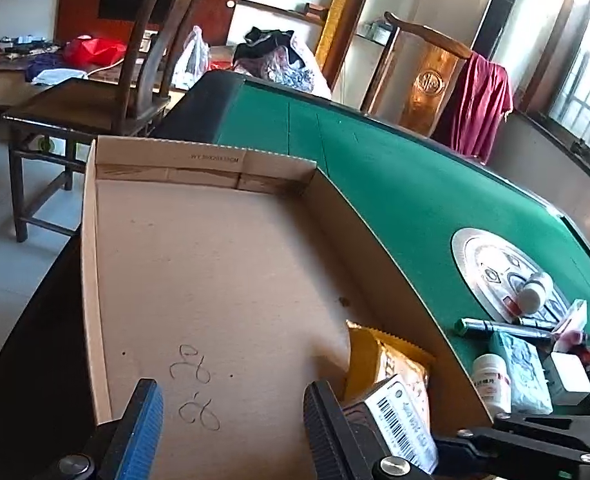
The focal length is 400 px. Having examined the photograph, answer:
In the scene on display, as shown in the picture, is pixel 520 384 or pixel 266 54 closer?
pixel 520 384

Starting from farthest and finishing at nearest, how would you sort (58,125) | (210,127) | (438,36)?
1. (438,36)
2. (58,125)
3. (210,127)

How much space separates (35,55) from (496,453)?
8.346ft

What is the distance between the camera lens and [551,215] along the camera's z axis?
789 millimetres

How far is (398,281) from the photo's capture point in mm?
279

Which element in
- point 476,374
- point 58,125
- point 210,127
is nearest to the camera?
point 476,374

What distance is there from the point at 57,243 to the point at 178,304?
125.0 centimetres

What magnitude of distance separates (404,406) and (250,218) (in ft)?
0.69

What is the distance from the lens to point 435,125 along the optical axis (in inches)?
54.39

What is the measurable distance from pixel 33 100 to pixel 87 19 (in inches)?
52.46

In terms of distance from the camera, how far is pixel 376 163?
1.829 ft

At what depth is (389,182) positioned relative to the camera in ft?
1.69

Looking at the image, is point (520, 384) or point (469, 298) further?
point (469, 298)

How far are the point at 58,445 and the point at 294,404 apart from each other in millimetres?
123

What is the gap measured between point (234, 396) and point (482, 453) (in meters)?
0.12

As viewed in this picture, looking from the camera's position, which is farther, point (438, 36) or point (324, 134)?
point (438, 36)

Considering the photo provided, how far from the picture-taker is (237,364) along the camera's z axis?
0.20 metres

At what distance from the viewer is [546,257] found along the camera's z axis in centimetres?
55.8

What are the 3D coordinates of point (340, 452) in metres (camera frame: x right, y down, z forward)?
(0.011, 0.046, 0.078)

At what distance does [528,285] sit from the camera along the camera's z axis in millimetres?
371

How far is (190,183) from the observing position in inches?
12.88

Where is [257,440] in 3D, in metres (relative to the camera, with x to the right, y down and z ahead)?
(-0.016, 0.096, 0.173)

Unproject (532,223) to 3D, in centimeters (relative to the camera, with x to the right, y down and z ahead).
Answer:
(45.4, -4.7, 65.9)
